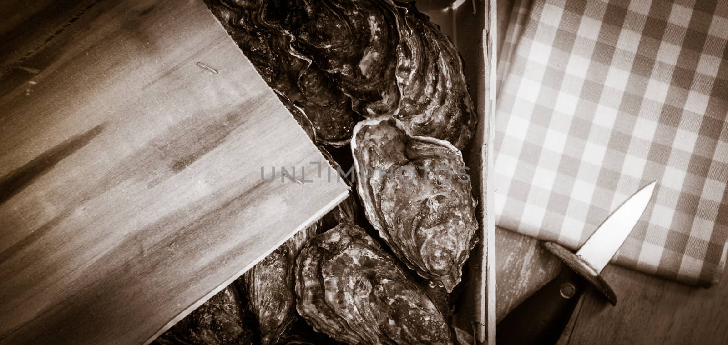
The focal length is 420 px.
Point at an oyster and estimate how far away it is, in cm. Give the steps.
Location: (417, 197)
Endpoints: (373, 120), (460, 279)
Size in the image = sqrt((460 - 373)^2 + (279 - 120)^2) = 181 px
Actual size: about 10.0 cm
Distance = focal length * actual size / size in the image = 420 * 10.0 / 181 = 23.2 cm
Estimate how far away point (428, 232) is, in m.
0.231
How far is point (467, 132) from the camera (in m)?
0.245
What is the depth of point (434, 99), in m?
0.243
